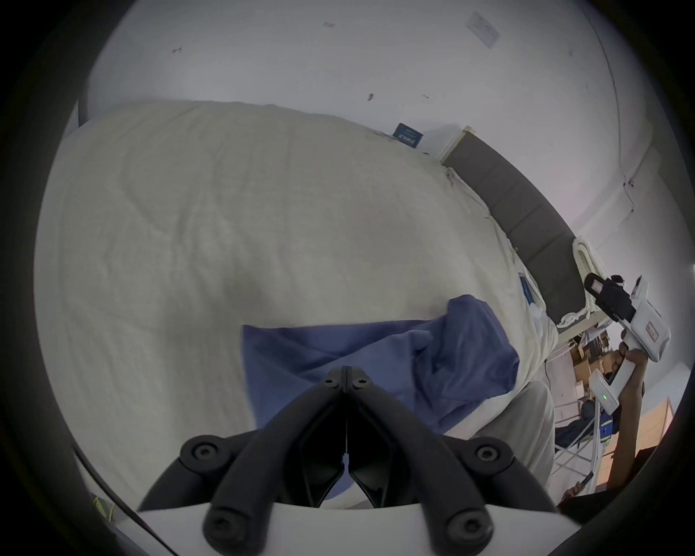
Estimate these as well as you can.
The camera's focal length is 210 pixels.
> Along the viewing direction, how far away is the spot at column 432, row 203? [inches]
~22.1 in
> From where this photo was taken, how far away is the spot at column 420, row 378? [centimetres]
~22.5 cm
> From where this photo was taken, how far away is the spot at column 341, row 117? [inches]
~32.3 in
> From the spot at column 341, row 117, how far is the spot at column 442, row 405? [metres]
~1.154 m
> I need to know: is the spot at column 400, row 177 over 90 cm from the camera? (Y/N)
N
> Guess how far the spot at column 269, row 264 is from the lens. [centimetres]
~23.6 cm
